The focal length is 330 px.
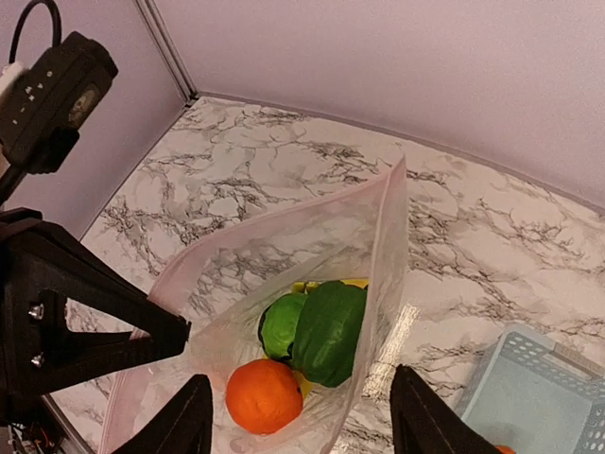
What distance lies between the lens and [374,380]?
352 mm

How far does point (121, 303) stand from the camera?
0.360ft

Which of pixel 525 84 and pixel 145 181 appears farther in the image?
pixel 145 181

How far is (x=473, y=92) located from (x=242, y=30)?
16.65 inches

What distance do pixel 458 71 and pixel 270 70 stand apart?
356 mm

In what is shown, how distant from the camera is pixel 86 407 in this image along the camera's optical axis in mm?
387

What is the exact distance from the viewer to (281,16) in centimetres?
47.5

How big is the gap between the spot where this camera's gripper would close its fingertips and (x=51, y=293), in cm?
10.1

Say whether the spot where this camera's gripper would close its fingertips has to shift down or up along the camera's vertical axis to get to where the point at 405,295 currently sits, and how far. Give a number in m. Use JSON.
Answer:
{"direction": "down", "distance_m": 0.040}

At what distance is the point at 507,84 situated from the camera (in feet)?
1.20

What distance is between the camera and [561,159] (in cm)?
39.6

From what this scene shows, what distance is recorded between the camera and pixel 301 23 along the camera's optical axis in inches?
18.51

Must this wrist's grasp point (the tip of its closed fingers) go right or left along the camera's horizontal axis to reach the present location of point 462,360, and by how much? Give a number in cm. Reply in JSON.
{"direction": "right", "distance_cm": 20.5}

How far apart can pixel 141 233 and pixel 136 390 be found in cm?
46.2

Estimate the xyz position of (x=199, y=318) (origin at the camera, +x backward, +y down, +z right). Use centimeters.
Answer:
(-43.7, 13.3, -13.4)

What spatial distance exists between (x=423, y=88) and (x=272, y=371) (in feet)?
1.49

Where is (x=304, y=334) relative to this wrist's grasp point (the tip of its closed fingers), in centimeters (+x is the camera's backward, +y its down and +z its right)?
(-17.1, 4.1, 0.7)

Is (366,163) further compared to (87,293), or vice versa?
(366,163)

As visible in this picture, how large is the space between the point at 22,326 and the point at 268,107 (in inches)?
24.81

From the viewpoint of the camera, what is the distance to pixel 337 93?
0.56m

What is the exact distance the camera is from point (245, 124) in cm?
63.4

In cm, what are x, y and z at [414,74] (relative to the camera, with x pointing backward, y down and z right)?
(-44.7, -23.2, 18.6)

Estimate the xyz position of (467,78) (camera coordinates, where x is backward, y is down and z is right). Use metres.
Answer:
(-0.400, -0.214, 0.253)

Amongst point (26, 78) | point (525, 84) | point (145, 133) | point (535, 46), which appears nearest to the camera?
point (26, 78)

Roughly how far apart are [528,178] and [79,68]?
1.934 ft

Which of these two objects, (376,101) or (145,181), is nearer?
(376,101)

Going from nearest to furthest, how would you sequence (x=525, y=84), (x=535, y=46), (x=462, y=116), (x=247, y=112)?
1. (x=535, y=46)
2. (x=525, y=84)
3. (x=462, y=116)
4. (x=247, y=112)
